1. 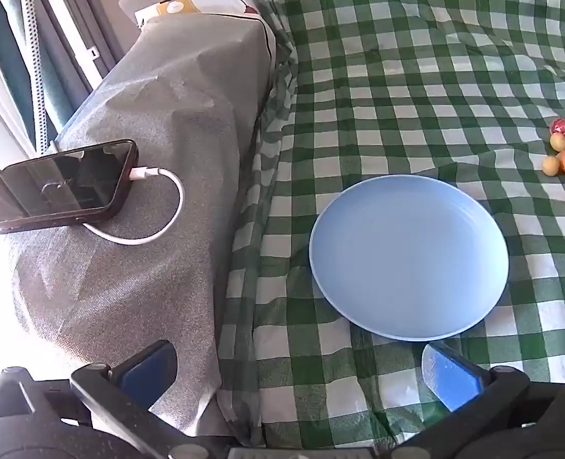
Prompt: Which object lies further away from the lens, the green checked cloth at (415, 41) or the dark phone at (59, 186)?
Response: the green checked cloth

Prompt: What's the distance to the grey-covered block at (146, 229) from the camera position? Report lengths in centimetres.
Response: 25.9cm

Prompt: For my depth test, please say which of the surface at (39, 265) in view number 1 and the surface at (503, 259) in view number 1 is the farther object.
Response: the surface at (503, 259) in view number 1

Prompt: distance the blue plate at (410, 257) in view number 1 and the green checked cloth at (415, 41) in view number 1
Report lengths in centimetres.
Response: 41.9cm

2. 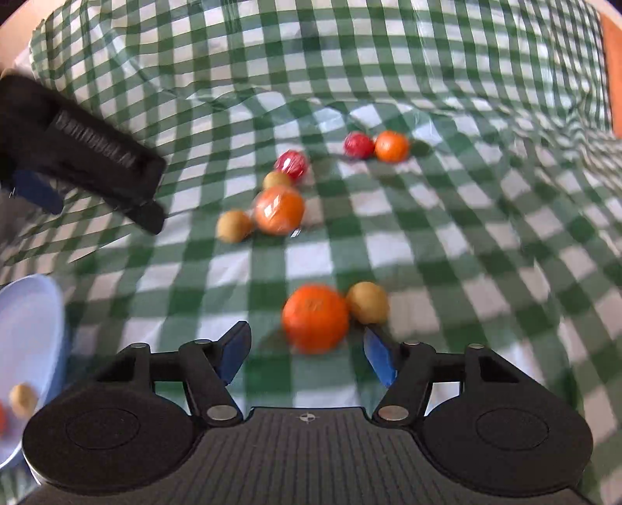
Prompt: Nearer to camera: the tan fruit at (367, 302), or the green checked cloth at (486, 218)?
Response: the tan fruit

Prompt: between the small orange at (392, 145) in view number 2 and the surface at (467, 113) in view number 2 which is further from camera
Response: the surface at (467, 113) in view number 2

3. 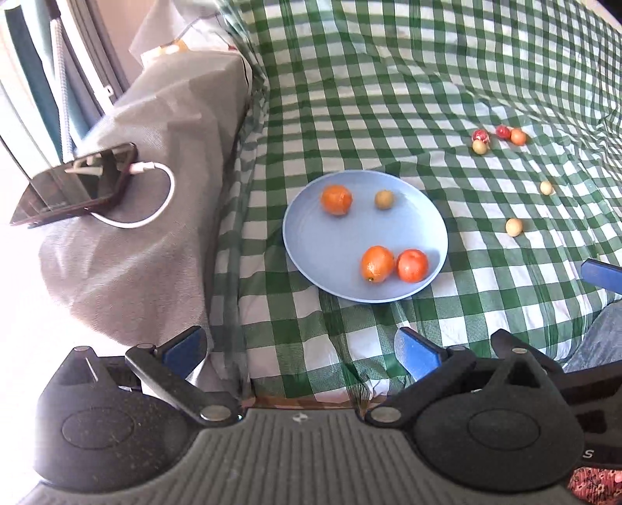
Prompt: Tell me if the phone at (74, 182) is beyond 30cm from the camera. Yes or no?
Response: no

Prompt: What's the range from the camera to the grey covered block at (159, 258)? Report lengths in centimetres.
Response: 20.7cm

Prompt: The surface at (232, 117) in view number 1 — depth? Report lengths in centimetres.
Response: 39.2cm

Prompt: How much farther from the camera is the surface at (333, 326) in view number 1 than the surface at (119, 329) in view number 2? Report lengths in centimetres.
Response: 15.7cm

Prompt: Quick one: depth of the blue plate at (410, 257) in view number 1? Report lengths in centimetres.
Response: 35.9cm

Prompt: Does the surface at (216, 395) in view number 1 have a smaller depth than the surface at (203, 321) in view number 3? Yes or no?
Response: no

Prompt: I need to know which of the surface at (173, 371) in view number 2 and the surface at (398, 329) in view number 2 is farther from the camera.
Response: the surface at (398, 329) in view number 2

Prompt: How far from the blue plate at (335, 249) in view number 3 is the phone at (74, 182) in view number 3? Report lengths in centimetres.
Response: 28.8cm

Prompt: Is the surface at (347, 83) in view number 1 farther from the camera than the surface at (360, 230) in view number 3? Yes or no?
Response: yes

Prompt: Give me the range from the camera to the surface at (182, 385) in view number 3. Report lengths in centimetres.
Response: 7.1cm

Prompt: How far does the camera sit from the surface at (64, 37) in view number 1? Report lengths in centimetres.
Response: 62.9cm

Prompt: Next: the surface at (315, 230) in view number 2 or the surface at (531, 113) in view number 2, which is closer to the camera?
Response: the surface at (315, 230) in view number 2

